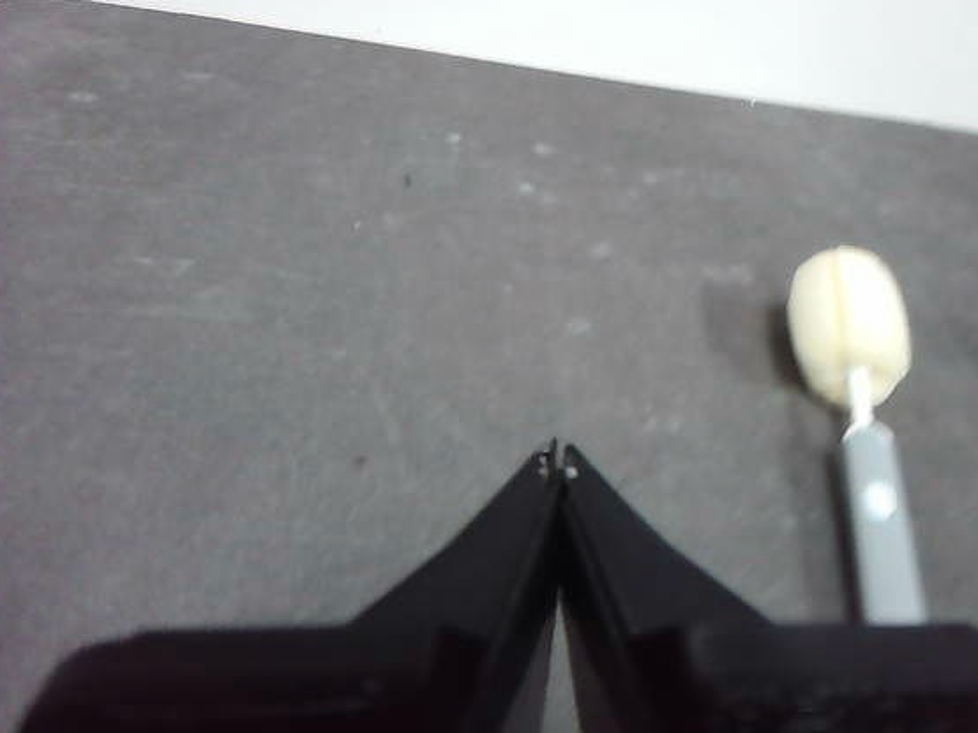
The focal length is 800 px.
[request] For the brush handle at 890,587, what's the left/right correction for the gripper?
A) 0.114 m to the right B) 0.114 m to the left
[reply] A) 0.114 m to the right
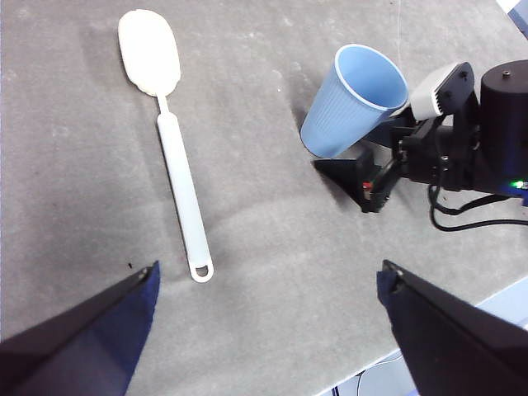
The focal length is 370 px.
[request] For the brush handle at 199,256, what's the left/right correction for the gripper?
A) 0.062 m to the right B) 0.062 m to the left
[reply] B) 0.062 m to the left
